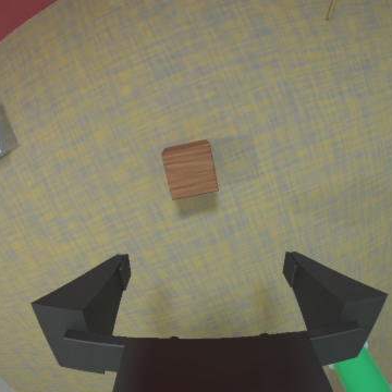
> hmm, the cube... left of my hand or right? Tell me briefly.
With the gripper as reference, the cube sits to the left.
